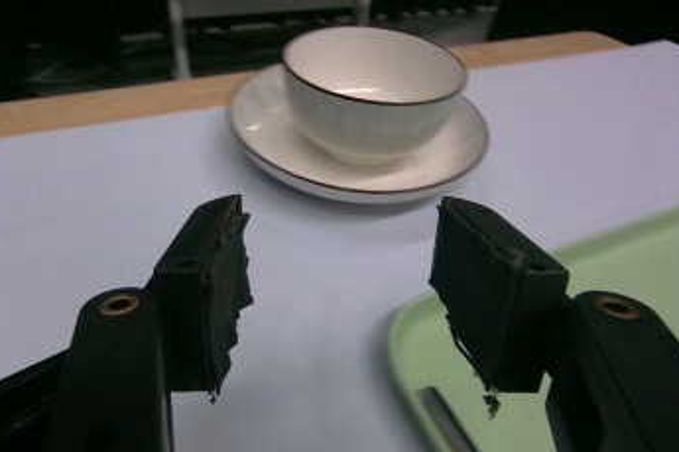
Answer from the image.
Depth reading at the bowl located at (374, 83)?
31.7 centimetres
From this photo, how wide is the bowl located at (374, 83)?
9.8 centimetres
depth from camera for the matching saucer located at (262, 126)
31.8 centimetres
